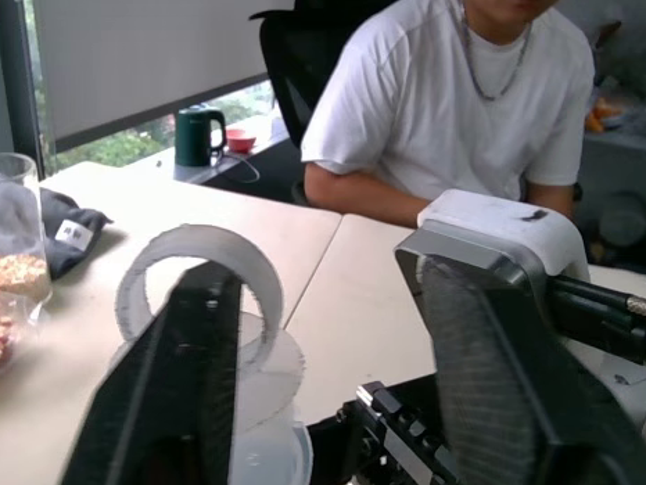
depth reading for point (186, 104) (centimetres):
126
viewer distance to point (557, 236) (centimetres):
14
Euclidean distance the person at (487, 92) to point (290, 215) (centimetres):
46
